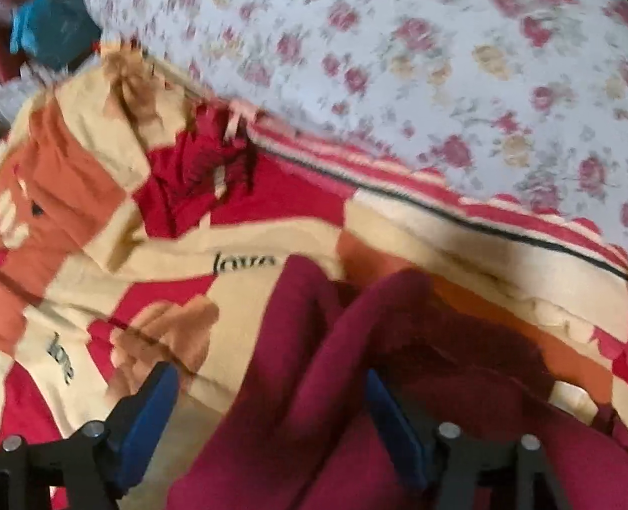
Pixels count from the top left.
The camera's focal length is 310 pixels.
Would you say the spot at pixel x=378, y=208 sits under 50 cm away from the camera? yep
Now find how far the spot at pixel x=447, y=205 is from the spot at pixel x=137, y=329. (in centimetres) 26.1 cm or so.
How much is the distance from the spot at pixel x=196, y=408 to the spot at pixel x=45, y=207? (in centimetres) Around 26.0 cm, point to point.
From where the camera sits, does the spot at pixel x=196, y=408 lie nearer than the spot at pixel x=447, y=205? yep
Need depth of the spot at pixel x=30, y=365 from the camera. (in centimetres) The spot at pixel x=30, y=365 sits about 19.8 cm away.
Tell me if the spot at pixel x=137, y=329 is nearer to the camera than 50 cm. yep
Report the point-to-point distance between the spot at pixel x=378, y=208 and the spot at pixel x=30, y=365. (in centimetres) Roughly 37.0 cm.
